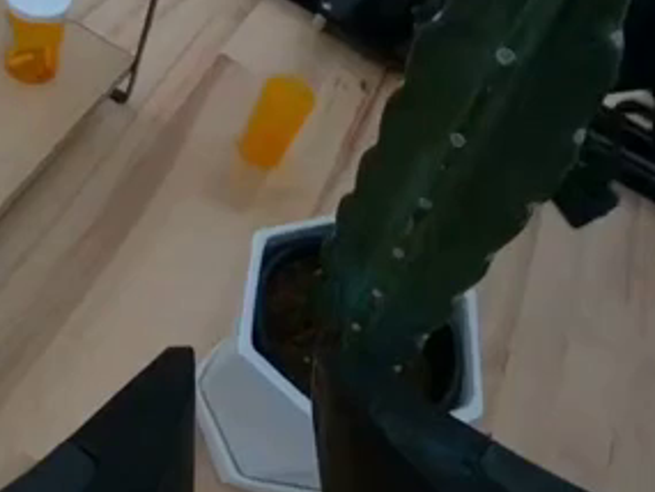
<question>Am I right that the surface at (274, 449) is closer to the camera than the surface at (31, 198), or not? (Y/N)</question>
<answer>Y</answer>
<question>Am I right that the surface at (447, 21) is closer to the camera than the surface at (203, 414), or not? (Y/N)</question>
<answer>Y</answer>
<question>Am I right that the surface at (412, 113) is closer to the camera than the surface at (297, 318), or not? (Y/N)</question>
<answer>Y</answer>
